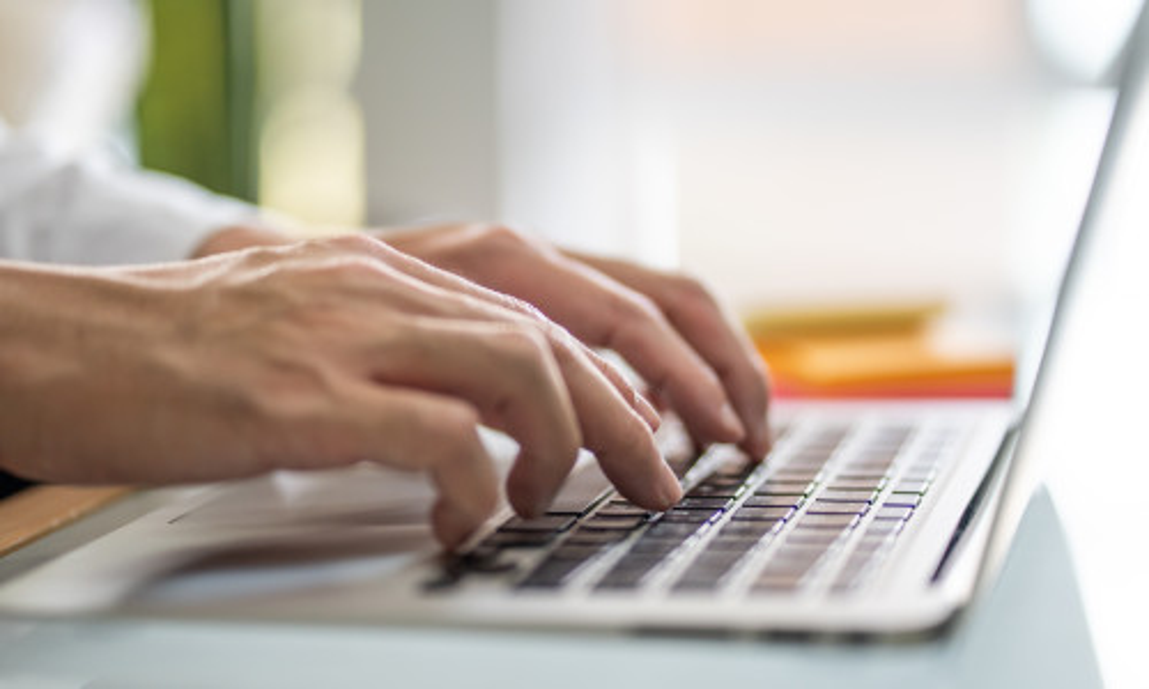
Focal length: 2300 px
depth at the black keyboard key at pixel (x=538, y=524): 63 cm
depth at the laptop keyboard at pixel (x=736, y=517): 64 cm
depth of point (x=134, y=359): 59 cm
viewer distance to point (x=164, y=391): 58 cm
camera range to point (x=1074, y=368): 68 cm
